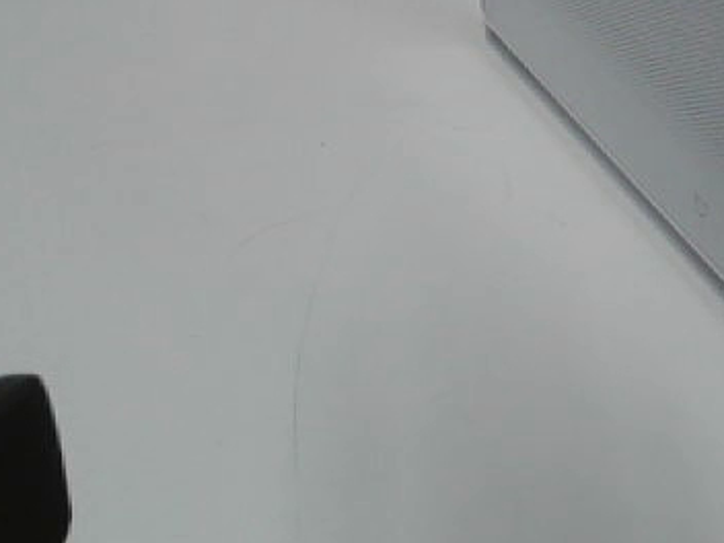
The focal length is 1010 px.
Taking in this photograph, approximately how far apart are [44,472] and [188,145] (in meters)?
0.390

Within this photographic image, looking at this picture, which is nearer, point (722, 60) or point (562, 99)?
point (722, 60)

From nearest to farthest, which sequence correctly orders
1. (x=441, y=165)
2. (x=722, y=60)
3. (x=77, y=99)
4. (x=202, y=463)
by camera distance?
(x=722, y=60) → (x=202, y=463) → (x=441, y=165) → (x=77, y=99)

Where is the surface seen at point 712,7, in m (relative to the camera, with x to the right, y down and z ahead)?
(0.128, -0.096, 0.357)

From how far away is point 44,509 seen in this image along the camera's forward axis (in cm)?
12.4

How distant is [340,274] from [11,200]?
0.160 m

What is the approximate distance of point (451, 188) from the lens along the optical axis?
1.549 ft

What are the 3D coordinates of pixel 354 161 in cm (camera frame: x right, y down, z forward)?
(-0.3, -5.3, 48.7)

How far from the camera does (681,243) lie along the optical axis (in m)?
0.442

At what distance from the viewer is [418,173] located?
47.9 centimetres

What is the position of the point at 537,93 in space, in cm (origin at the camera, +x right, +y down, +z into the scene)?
(8.9, -9.1, 50.8)

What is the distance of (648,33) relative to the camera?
40.0 centimetres

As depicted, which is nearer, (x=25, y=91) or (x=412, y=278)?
(x=412, y=278)

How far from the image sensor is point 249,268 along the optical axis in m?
0.452

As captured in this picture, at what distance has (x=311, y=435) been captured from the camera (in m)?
0.398

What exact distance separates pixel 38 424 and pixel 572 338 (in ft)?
1.042

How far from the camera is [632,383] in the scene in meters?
0.399

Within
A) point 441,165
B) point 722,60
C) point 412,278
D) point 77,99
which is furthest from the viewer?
point 77,99

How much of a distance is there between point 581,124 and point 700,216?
89 mm

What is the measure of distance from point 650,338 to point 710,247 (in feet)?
0.167

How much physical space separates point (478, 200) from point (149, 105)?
17.7 centimetres

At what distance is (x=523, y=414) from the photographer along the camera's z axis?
0.395 meters

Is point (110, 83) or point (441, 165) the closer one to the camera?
point (441, 165)
